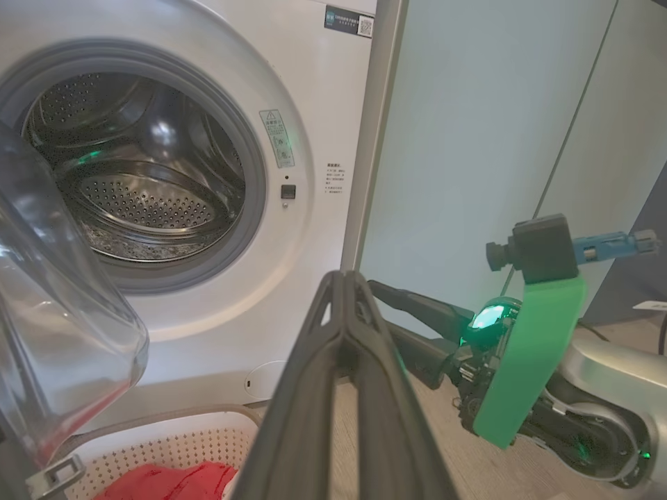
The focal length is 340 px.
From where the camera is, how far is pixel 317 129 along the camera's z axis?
46.9cm

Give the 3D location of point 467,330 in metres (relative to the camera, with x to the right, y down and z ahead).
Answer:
(0.090, 0.054, 0.228)

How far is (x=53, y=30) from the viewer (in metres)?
0.343

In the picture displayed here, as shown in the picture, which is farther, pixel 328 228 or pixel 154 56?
pixel 328 228

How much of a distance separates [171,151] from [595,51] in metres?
0.733

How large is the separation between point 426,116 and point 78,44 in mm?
441

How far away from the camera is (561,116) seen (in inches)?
23.86

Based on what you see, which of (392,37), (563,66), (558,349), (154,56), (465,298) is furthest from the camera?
(465,298)

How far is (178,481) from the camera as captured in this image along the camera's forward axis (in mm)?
539

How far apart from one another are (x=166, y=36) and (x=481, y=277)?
708 millimetres

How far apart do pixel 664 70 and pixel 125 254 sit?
1.066 m

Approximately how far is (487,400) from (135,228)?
49.6cm

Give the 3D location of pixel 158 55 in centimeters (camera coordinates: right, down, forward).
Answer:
(-19.7, -21.9, 38.4)

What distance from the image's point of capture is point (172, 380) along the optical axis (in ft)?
2.033

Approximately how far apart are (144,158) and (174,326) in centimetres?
26.7

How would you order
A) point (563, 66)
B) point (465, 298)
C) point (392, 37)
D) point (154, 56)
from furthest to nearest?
point (465, 298)
point (563, 66)
point (392, 37)
point (154, 56)

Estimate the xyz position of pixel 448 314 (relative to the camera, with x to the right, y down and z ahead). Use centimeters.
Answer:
(8.0, 4.5, 23.6)

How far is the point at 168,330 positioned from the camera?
0.573m

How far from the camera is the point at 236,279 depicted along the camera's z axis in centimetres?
57.2

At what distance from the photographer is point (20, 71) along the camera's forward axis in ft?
1.156

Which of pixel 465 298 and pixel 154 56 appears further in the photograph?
pixel 465 298

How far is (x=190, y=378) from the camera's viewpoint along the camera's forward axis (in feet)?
2.066
